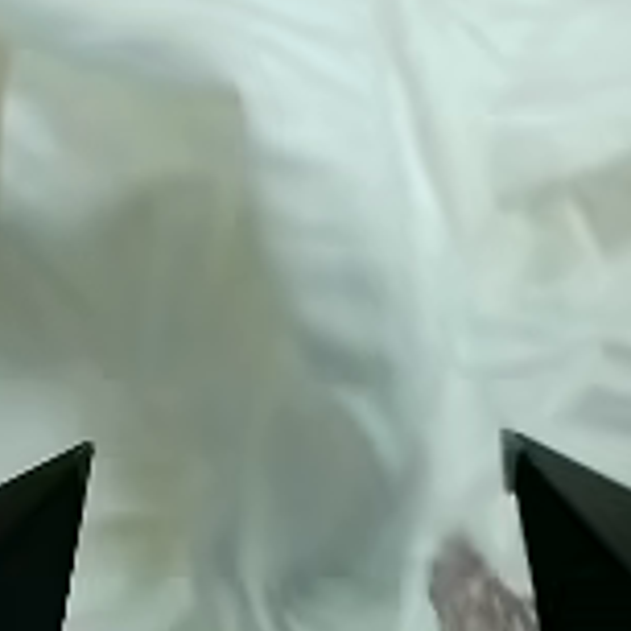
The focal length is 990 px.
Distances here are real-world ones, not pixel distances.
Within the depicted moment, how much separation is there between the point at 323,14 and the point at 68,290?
118mm

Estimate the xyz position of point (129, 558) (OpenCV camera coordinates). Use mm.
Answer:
(-50, 65, 263)

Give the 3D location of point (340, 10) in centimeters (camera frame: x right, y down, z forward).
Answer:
(0.8, -9.5, 31.0)

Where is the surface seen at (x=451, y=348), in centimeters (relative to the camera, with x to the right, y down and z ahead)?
(4.2, 1.0, 30.8)

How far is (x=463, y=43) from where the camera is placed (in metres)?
0.32

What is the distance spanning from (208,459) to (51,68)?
0.386 ft

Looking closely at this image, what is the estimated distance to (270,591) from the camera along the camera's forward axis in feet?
0.91

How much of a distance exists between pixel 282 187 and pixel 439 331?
66mm

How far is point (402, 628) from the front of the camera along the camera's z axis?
0.29 meters

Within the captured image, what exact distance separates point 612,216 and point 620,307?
31 millimetres

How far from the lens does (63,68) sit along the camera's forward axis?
275 millimetres

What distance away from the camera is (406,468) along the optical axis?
0.971 feet

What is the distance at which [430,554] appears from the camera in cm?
29.6

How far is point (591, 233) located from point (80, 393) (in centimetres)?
17.6

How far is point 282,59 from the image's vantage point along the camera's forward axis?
0.983ft

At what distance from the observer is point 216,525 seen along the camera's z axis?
0.27 meters

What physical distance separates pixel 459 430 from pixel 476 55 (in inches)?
4.80

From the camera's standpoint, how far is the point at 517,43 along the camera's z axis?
0.33 metres
